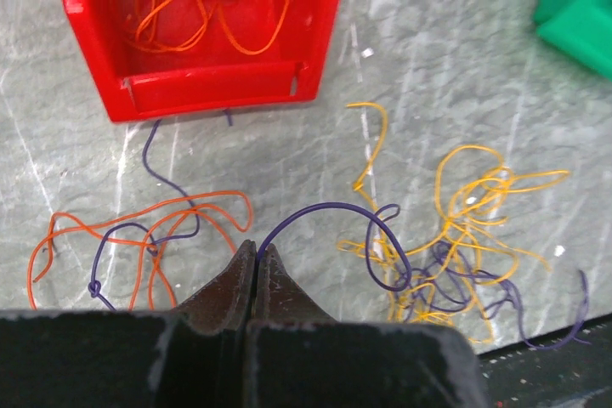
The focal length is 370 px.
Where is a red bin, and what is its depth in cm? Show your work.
Position in the image: (154, 84)
Edges: (87, 61), (324, 61)
Size in pixels = 324 - 87 = 237 px
Real size ~ 11.8 cm
Depth = focal length * real size / size in pixels = 370 * 11.8 / 237 = 18.4 cm
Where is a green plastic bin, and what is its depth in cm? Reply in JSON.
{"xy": [589, 27], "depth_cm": 25.3}
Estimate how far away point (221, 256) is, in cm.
25.0
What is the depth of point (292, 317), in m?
0.076
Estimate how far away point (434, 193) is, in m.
0.285
